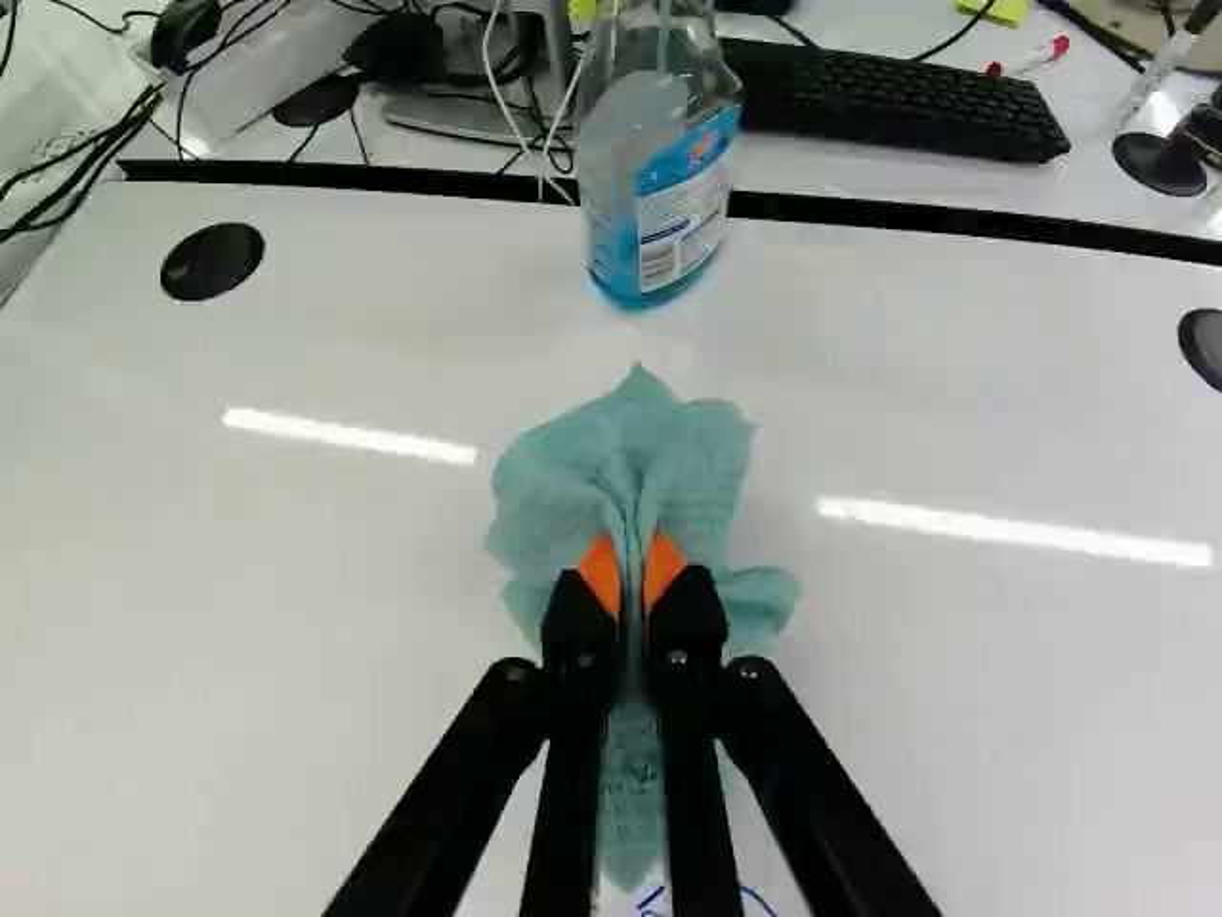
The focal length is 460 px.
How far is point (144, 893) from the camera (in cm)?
21.1
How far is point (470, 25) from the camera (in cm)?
43.8
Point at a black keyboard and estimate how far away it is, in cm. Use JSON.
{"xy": [799, 90], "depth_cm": 39.9}
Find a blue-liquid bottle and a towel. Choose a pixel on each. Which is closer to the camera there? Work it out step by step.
Blue-liquid bottle: pixel (659, 90), depth ≈ 23.8 cm
Towel: pixel (638, 459), depth ≈ 15.8 cm
Depths: 15.8 < 23.8
Closer to the camera: towel
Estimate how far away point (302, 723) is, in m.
0.247
